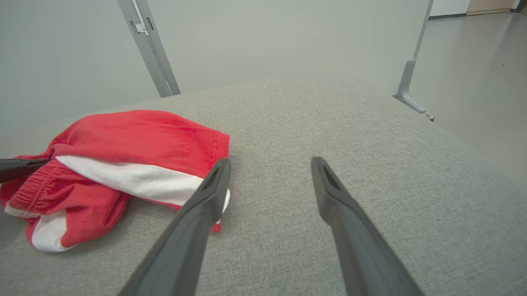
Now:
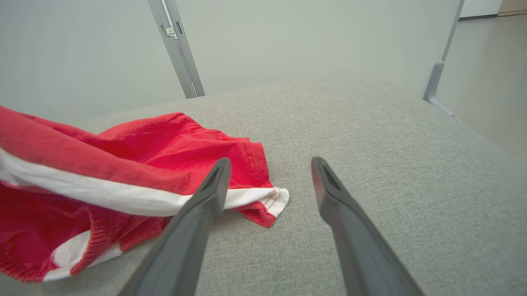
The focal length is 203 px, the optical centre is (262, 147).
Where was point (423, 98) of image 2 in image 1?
[396, 94]
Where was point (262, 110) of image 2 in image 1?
[235, 109]
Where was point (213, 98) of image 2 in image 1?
[185, 98]
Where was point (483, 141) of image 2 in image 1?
[446, 137]
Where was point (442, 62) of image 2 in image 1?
[414, 60]
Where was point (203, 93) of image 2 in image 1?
[179, 92]
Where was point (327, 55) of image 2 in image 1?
[303, 53]
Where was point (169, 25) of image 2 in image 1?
[139, 21]
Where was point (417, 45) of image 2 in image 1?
[389, 43]
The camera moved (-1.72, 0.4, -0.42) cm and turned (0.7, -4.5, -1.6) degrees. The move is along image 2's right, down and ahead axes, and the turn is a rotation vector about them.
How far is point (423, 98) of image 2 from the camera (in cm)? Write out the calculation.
Match in image 1: (396, 94)
Lens distortion: small
With the camera's turn undone = (396, 94) rotated by (-0.7, 4.5, 1.6) degrees = (421, 98)
Parallax in x = 421 - 423 = -2 px, too small to triangulate
Depth: about 90.3 cm
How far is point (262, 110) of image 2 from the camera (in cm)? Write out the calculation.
Match in image 1: (235, 109)
Lens distortion: small
With the camera's turn undone = (235, 109) rotated by (-0.7, 4.5, 1.6) degrees = (252, 111)
Parallax in x = 252 - 262 = -10 px
Pixels from centre = 252 - 262 = -10 px
Depth = (focal length * move right - pixels from centre * move ahead) / parallax = (203 * (-1.72) - (-10) * (-0.42)) / (-10) = (-349.16 - 4.2) / (-10) = -353.36 / (-10) = 35.3 cm
